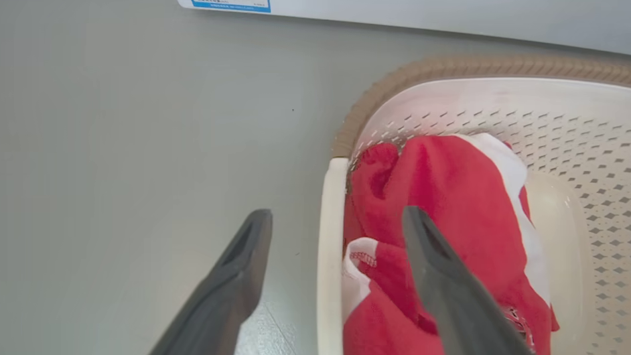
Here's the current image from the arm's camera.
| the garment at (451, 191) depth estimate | 8.1 inches |
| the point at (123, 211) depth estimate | 11.8 inches |
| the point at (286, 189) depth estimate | 12.1 inches |
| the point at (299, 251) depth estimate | 11.7 inches |
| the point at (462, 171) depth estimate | 8.2 inches |
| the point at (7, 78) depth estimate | 12.5 inches |
